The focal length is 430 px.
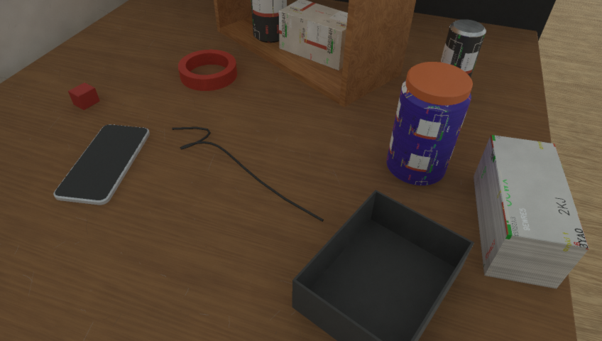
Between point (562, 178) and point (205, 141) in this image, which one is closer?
point (562, 178)

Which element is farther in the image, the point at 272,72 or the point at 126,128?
the point at 272,72

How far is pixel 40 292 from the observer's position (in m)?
0.468

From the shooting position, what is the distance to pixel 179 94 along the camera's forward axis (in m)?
0.741

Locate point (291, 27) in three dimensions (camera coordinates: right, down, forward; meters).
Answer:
(-0.018, -0.263, 0.791)

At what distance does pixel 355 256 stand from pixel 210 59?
1.615 ft

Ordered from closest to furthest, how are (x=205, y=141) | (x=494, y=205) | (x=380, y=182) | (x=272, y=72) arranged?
(x=494, y=205), (x=380, y=182), (x=205, y=141), (x=272, y=72)

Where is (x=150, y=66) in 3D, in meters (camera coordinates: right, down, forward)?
(-0.283, -0.195, 0.807)

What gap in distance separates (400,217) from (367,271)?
0.076 metres

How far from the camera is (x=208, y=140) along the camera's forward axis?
65.6 cm

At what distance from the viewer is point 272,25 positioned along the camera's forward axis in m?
0.825

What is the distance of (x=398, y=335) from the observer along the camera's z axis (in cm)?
43.6

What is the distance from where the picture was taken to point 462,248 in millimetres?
472

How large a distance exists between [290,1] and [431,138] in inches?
25.52

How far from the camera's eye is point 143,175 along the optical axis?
600 mm

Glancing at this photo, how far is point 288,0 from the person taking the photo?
3.388 ft

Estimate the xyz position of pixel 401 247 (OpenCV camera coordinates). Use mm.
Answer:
(120, 92, 515)

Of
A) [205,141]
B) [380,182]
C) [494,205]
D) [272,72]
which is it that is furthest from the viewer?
[272,72]

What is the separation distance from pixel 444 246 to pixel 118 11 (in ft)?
2.881

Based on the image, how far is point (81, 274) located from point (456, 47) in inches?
23.44

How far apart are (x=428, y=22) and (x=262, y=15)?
38.8 cm

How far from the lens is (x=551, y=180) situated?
0.496 meters
